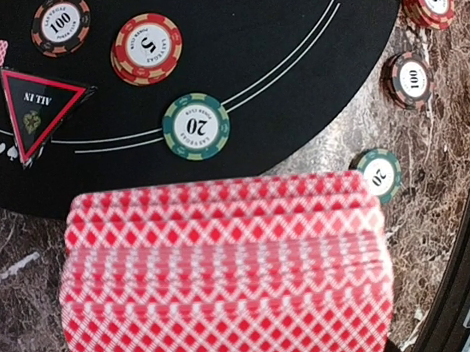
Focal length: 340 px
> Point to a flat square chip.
I don't see the flat square chip anywhere in the frame.
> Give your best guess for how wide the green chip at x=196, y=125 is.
Approximately 1.6 inches
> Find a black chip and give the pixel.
x=60, y=24
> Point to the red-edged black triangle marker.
x=40, y=112
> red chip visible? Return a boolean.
True
